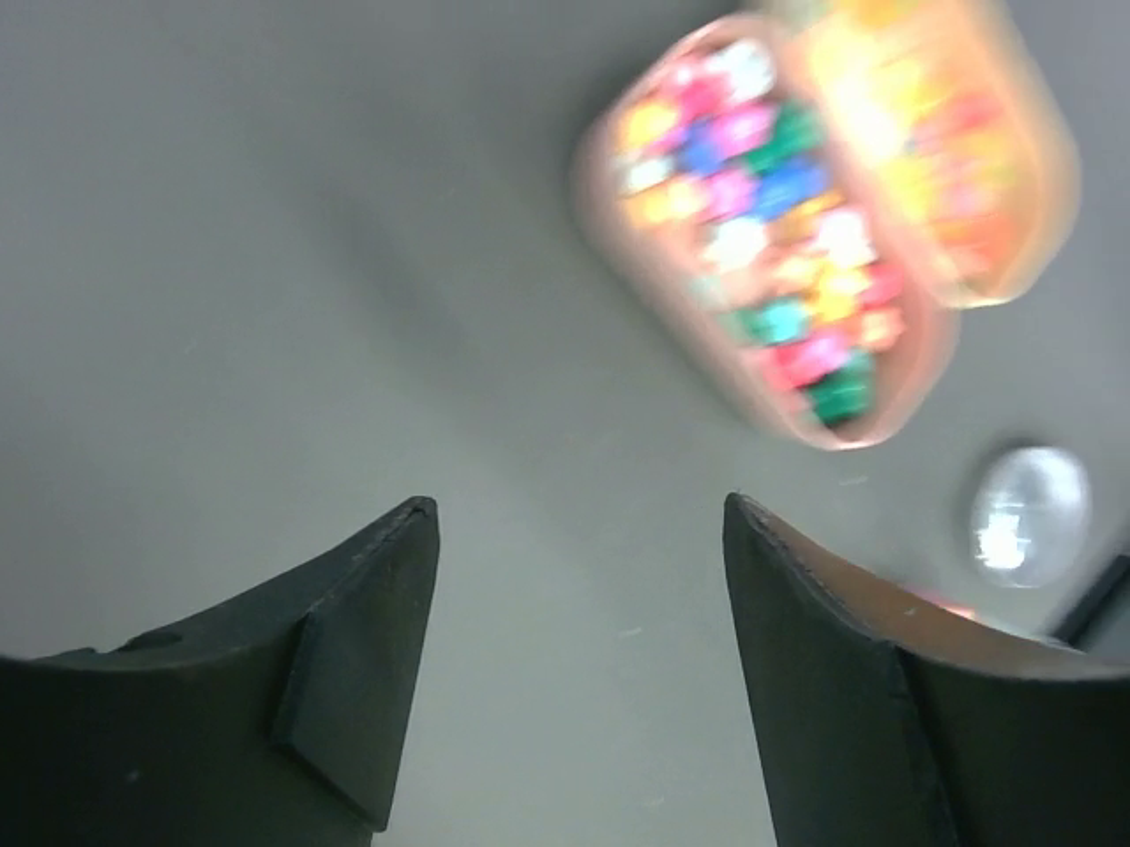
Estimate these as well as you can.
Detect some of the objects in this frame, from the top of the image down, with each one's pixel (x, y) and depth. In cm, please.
1. colorful small bead: [749, 71]; 28.7 cm
2. colorful small bead: [648, 122]; 28.2 cm
3. colorful small bead: [747, 127]; 29.8 cm
4. colorful small bead: [700, 154]; 29.7 cm
5. colorful small bead: [640, 175]; 28.8 cm
6. colorful small bead: [731, 191]; 30.6 cm
7. colorful small bead: [777, 193]; 31.4 cm
8. colorful small bead: [687, 196]; 30.1 cm
9. colorful small bead: [650, 207]; 29.5 cm
10. colorful small bead: [735, 242]; 31.3 cm
11. colorful small bead: [885, 279]; 34.1 cm
12. colorful small bead: [708, 292]; 31.1 cm
13. colorful small bead: [825, 306]; 33.3 cm
14. colorful small bead: [777, 322]; 32.5 cm
15. colorful small bead: [880, 329]; 34.9 cm
16. colorful small bead: [825, 352]; 33.6 cm
17. colorful small bead: [839, 397]; 33.3 cm

